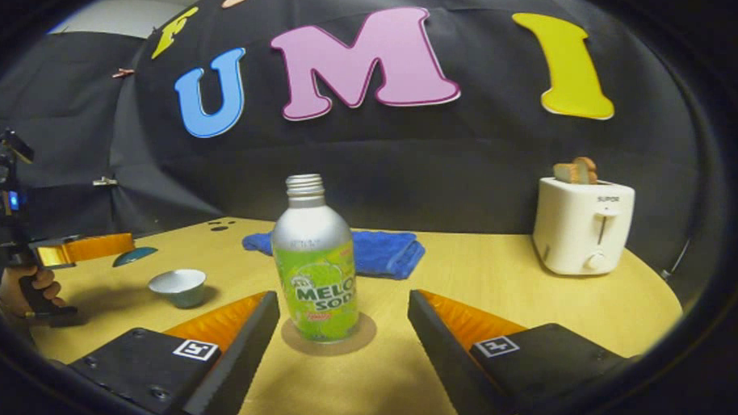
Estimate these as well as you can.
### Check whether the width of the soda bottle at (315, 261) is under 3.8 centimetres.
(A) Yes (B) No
(B)

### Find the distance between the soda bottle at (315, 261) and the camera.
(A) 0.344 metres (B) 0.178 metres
(B)

